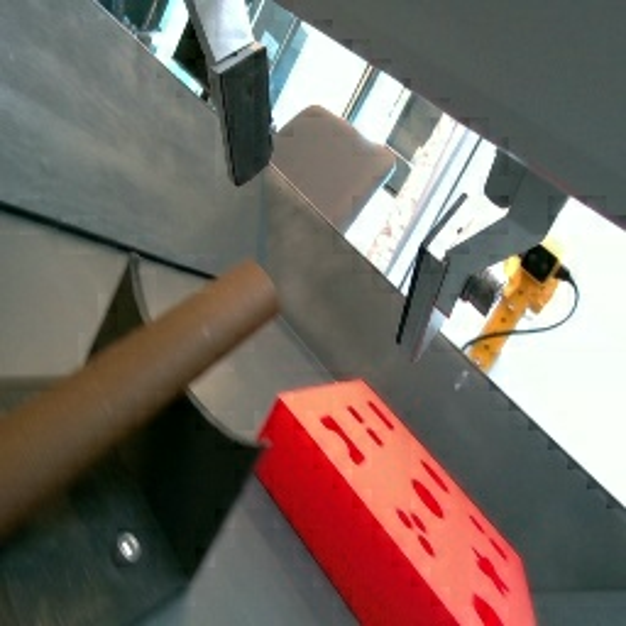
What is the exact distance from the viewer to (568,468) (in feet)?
1.604

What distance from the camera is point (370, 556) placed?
10.13 inches

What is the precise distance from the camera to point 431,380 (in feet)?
1.848

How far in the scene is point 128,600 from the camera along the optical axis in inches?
6.39

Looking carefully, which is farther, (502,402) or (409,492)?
(502,402)

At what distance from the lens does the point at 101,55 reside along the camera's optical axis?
1.364 feet

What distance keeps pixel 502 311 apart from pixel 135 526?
0.562m

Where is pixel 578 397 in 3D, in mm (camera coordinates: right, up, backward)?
(1663, -388, -2306)

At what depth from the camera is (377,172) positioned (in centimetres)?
109.9

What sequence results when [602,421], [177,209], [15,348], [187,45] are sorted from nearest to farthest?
1. [15,348]
2. [177,209]
3. [602,421]
4. [187,45]

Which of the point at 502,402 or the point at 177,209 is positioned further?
the point at 502,402

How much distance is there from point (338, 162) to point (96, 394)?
1072 mm

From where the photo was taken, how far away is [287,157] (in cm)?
119.4

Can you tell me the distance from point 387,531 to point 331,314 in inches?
15.25

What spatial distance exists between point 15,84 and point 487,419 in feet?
1.988

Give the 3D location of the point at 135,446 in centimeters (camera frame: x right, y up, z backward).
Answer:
(-9.3, -5.5, -20.7)

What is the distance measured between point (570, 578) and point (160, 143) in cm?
65.1

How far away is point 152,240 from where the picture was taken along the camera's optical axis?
45.0cm

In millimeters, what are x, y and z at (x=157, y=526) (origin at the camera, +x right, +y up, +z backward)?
(-77, -83, -196)

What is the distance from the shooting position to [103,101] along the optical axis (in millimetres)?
411

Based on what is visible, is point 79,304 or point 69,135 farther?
point 69,135

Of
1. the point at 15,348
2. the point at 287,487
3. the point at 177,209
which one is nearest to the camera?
the point at 15,348

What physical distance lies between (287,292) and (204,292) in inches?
17.76
